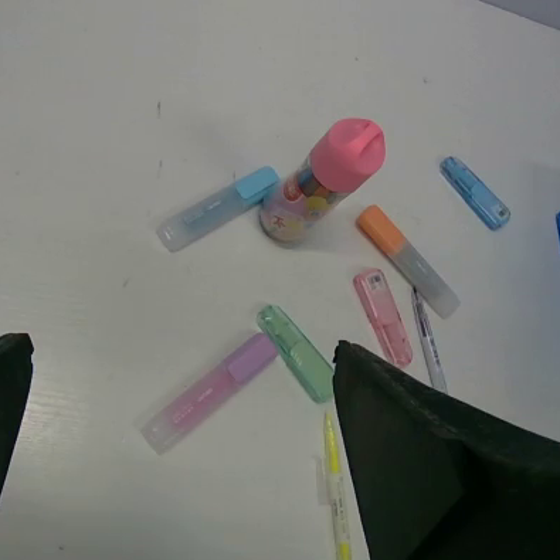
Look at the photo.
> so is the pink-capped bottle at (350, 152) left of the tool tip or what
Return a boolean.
False
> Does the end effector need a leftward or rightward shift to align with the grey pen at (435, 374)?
right
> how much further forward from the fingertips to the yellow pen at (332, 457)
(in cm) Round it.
9
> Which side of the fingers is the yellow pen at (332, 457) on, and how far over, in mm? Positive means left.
-105
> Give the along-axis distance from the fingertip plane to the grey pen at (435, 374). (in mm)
160
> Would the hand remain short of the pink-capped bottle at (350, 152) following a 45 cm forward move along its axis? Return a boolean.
False
